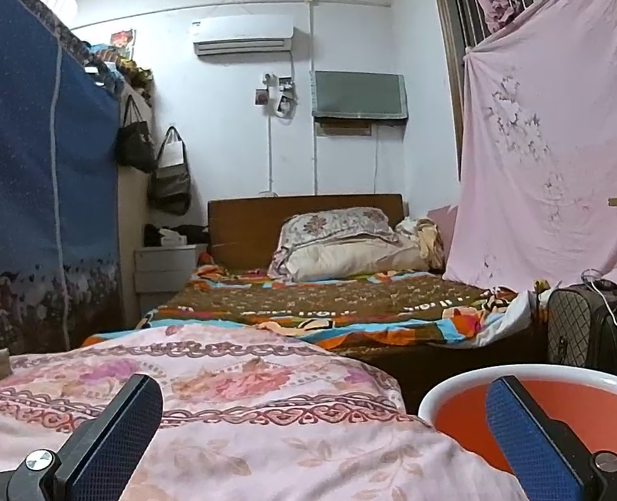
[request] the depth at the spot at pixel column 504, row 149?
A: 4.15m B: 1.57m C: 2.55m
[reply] B
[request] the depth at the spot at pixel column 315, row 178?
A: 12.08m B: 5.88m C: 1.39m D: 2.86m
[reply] D
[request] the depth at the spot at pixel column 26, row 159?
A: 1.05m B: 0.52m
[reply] A
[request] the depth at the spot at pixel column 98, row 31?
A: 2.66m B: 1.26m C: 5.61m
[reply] A
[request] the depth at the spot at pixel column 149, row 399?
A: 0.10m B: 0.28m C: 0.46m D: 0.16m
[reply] A
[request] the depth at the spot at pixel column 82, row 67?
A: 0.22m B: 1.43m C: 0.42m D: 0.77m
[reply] B
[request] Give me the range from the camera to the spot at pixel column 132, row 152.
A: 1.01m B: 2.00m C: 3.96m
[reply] B
